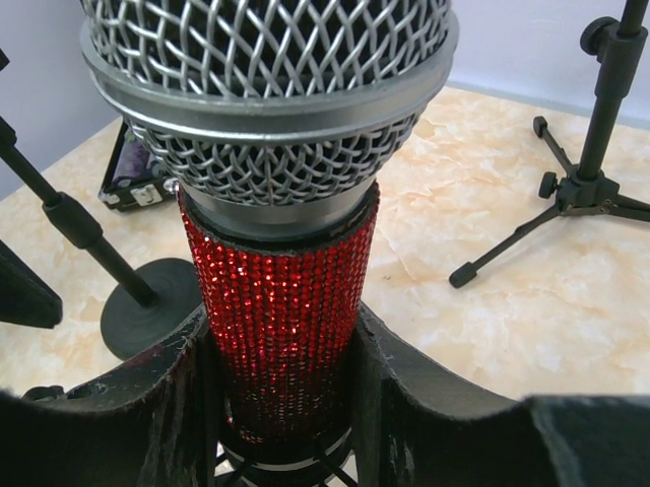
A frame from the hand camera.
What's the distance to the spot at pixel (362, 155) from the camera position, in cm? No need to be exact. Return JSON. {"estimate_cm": 6}
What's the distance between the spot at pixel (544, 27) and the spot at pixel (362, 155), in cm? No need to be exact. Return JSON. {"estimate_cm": 49}
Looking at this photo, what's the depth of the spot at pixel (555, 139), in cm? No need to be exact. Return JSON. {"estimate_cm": 44}
